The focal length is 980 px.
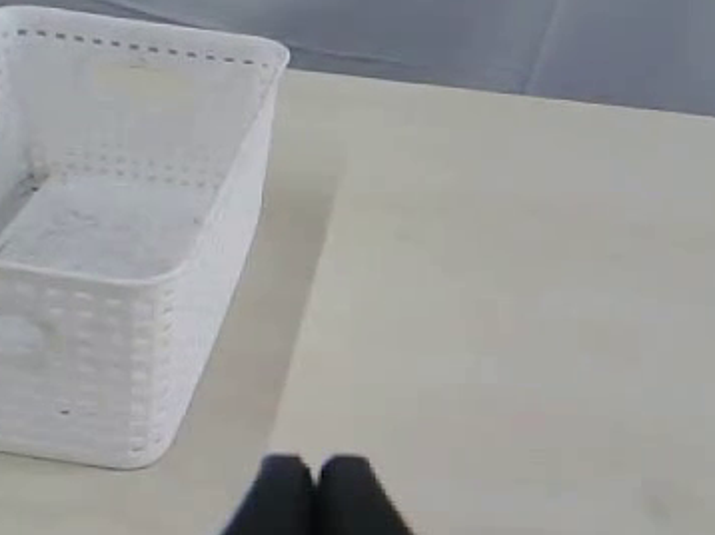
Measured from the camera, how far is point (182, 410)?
37.8 cm

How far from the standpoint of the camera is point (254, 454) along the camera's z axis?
371mm

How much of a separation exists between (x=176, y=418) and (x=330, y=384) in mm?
71

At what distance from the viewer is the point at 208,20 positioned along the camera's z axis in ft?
3.404

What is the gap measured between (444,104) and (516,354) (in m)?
0.257

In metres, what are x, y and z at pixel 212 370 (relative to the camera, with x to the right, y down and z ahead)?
(-0.061, 0.043, 0.409)

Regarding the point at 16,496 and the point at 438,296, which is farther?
the point at 438,296

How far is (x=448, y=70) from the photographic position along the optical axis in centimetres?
105.2

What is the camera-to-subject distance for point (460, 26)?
1.022m

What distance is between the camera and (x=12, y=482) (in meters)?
0.348

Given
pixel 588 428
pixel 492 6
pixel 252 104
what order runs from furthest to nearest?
pixel 492 6 > pixel 252 104 > pixel 588 428

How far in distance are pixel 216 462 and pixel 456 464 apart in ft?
0.300

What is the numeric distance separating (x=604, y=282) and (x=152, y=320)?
0.262m

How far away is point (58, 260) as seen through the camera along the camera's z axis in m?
0.452

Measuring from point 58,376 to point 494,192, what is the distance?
305 mm

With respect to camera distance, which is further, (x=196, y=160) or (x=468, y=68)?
(x=468, y=68)

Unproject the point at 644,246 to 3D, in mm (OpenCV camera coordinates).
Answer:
(149, -11, 528)

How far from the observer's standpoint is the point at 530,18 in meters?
1.008

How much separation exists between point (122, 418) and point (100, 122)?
0.208 metres

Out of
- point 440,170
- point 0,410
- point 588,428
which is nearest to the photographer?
point 0,410

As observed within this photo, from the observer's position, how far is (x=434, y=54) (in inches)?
41.06

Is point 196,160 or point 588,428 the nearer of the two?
point 588,428

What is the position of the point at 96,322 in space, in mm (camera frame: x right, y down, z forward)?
(-83, 17, 308)
